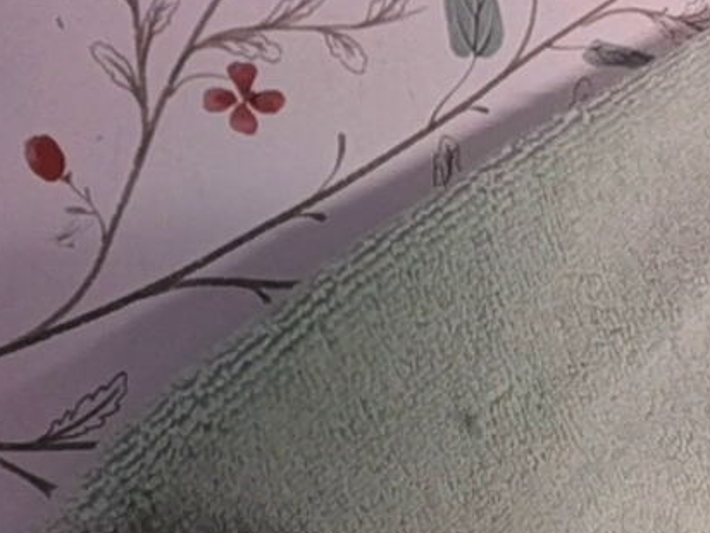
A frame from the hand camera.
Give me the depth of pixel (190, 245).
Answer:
89 mm
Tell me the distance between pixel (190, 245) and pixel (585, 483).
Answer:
92 mm
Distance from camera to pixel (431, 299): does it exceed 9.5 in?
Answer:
nope
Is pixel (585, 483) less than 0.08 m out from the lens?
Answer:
nope
